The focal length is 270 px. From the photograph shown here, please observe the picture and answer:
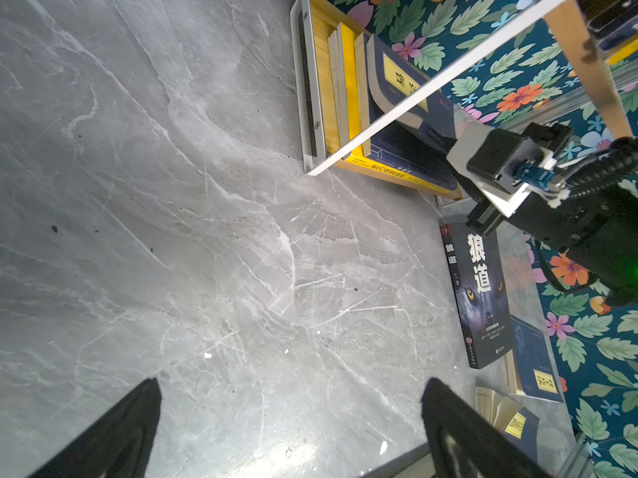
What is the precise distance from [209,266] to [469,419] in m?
0.184

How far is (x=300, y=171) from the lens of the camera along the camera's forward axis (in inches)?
11.37

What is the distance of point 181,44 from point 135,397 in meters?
0.269

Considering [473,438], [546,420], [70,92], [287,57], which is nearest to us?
[473,438]

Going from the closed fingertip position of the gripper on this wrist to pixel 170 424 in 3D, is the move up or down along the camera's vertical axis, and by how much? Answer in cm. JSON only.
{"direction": "down", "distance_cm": 6.3}

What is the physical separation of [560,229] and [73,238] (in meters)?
0.373

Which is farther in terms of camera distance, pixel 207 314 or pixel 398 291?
pixel 398 291

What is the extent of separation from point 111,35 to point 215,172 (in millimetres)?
122

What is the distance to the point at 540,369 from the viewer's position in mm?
559

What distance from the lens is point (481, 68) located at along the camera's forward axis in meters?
0.591

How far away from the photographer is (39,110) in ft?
0.509

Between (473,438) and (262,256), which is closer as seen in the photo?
(473,438)

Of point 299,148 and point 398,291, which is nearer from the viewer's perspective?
point 299,148

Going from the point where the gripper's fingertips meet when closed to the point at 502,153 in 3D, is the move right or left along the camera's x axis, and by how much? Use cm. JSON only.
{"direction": "right", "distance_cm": 13.2}

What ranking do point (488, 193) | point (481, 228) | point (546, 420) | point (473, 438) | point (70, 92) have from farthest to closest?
point (546, 420), point (481, 228), point (488, 193), point (70, 92), point (473, 438)

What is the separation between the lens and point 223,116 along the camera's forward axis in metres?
0.241

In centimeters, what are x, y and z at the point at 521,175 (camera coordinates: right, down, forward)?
(13.4, -4.0, 19.4)

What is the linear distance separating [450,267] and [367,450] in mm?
284

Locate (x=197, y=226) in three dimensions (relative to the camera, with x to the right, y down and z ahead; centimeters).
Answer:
(-9.8, -0.9, 20.5)

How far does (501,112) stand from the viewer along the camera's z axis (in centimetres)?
75.1

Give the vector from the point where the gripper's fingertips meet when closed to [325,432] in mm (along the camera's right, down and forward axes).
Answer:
(15, 112, 149)

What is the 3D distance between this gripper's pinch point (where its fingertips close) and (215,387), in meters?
0.127

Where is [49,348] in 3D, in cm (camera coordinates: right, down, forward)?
(-15.3, 5.8, 13.5)

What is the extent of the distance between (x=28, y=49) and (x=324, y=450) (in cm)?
36.1

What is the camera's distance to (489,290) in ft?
1.613

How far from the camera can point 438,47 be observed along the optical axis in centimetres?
52.0

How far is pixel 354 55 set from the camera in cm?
29.5
